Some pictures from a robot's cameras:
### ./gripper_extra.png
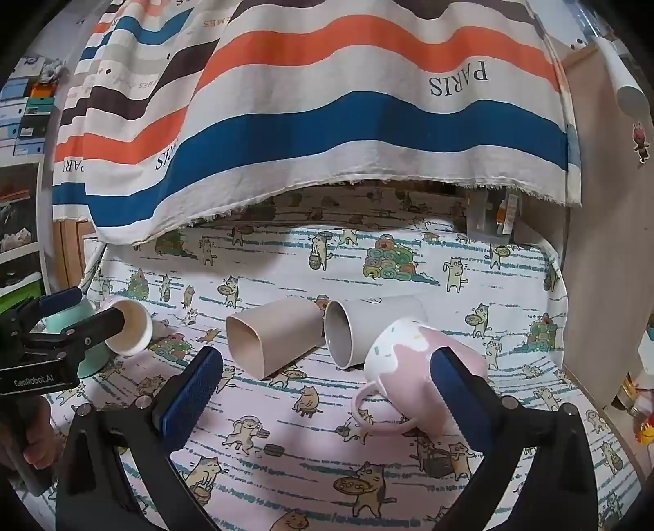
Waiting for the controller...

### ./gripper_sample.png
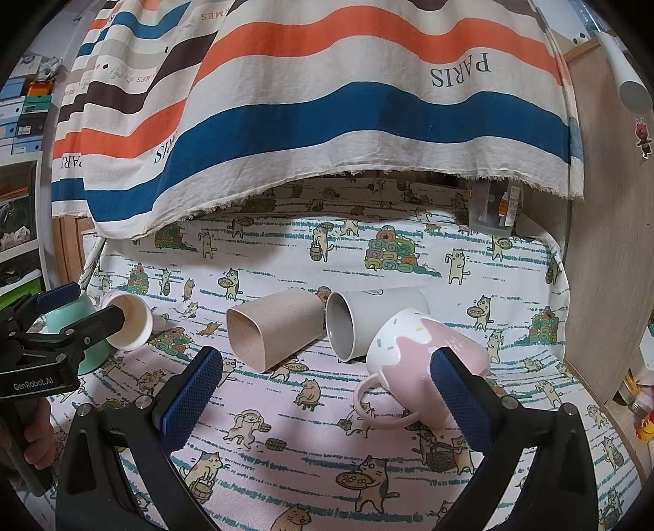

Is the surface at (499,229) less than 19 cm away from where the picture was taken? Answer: No.
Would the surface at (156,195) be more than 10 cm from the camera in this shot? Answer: Yes.
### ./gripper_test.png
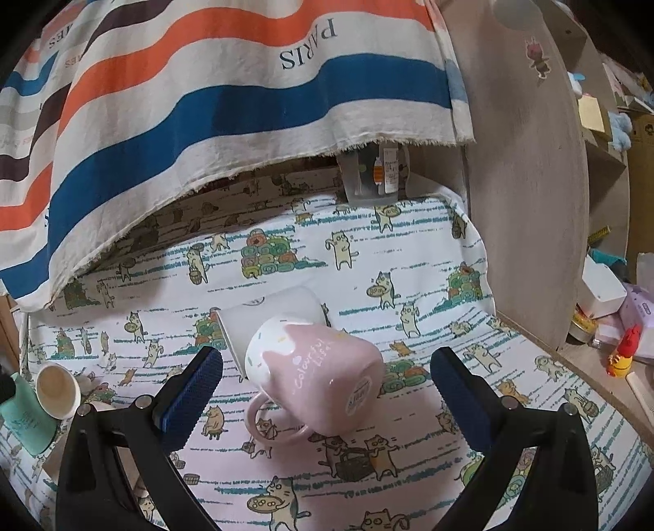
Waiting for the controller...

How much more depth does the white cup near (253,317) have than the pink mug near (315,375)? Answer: 9.2 cm.
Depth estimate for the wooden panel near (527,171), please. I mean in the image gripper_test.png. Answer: 20.2 cm.
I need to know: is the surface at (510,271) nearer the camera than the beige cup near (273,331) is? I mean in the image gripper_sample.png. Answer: No.
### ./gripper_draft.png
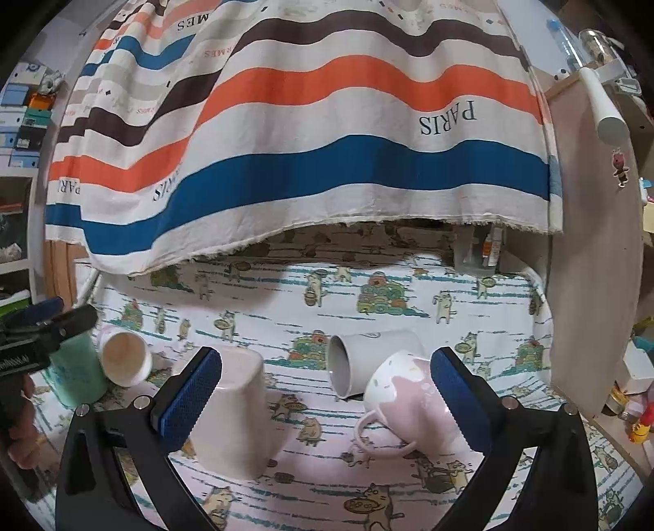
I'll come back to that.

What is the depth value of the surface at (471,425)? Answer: 6.4 cm.
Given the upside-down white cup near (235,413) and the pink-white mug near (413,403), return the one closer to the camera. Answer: The upside-down white cup.
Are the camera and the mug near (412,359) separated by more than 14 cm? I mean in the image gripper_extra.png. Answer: Yes.
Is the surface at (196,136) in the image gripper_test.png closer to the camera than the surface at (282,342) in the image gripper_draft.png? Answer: Yes.
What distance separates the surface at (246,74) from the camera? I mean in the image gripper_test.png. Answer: 21.9 cm.
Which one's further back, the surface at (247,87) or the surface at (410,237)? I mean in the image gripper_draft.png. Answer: The surface at (410,237).
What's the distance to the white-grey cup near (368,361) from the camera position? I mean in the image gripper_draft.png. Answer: 26.8 cm.
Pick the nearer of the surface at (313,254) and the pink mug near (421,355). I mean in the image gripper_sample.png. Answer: The pink mug near (421,355).
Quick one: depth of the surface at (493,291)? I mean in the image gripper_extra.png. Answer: 31.3 cm.
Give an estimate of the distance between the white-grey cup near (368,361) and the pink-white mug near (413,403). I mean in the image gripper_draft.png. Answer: 8.8 cm.
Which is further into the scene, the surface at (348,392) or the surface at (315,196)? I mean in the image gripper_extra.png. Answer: The surface at (315,196).
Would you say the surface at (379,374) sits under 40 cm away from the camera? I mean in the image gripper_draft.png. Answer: Yes.
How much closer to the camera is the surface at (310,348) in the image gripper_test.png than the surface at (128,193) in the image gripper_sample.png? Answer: 17.0 cm.
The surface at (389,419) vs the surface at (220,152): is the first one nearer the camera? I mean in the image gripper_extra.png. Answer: Yes.
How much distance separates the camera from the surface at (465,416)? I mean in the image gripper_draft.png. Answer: 7.0 cm.
